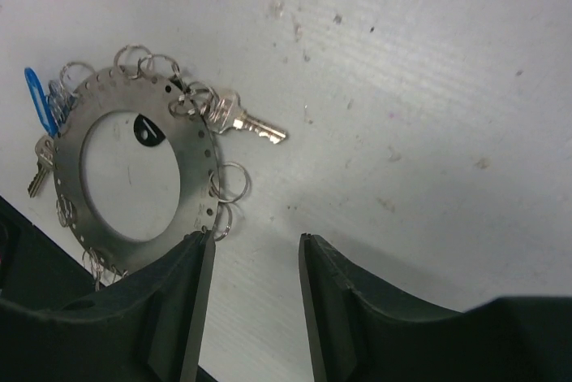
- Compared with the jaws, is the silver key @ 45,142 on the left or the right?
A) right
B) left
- B
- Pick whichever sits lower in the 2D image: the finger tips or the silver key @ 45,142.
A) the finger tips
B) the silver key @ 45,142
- A
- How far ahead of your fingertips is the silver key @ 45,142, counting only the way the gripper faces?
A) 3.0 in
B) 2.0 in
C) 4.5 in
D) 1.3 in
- C
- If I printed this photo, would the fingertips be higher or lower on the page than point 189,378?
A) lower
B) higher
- B
